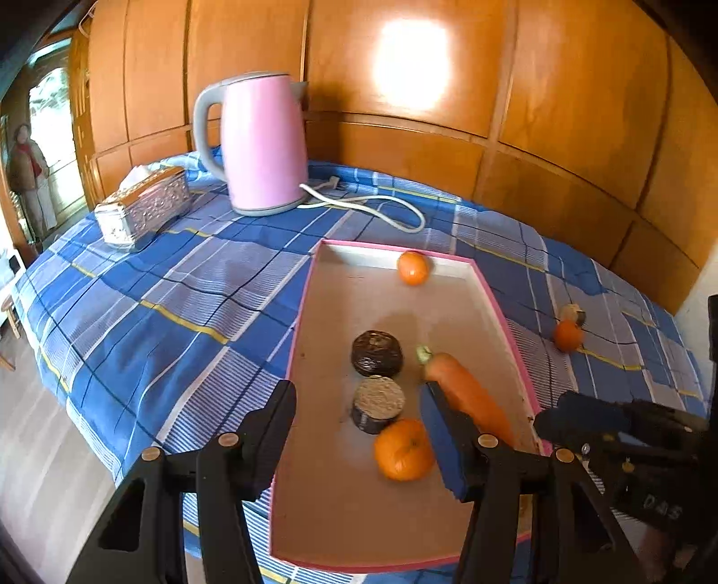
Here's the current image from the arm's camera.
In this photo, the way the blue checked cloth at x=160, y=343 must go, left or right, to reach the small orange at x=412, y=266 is right.
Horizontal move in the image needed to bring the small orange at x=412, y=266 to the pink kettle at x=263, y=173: left.
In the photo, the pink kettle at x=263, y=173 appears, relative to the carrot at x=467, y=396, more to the left.
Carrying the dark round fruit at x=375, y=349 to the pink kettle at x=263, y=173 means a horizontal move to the left in the frame.
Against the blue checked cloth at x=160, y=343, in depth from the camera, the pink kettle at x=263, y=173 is farther.
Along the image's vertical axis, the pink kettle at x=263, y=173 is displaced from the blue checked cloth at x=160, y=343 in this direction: up.
